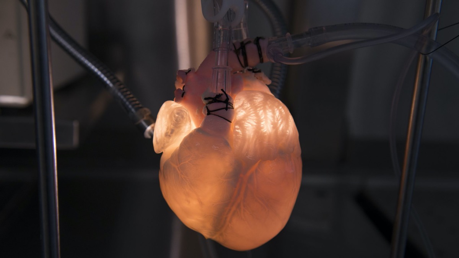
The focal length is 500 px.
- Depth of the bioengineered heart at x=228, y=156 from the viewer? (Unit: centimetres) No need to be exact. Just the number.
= 33
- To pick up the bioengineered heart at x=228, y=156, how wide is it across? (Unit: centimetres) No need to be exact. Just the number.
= 9
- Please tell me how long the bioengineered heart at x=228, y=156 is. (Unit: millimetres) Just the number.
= 135
